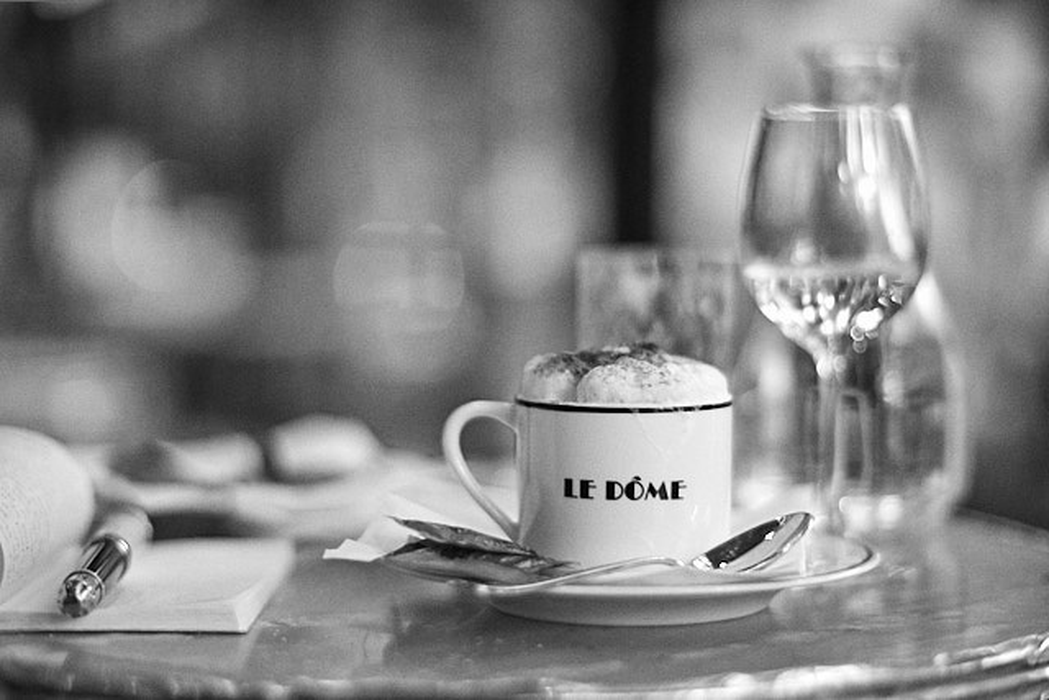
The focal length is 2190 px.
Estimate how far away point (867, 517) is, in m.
0.95
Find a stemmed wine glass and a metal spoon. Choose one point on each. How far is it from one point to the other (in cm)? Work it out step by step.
Stemmed wine glass: pixel (831, 243), depth ≈ 85.1 cm
Metal spoon: pixel (712, 559), depth ≈ 77.4 cm
Difference across the image ≈ 12.7 cm
Depth difference = 85.1 - 77.4 = 7.7 cm
Total distance = √(difference across the image² + depth difference²) = √(12.7² + 7.7²) = 14.9 cm
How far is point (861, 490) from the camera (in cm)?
95.4
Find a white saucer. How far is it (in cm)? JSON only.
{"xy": [685, 595], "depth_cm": 72.9}
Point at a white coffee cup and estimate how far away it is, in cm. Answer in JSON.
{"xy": [610, 477], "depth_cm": 76.5}
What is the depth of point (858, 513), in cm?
95.2
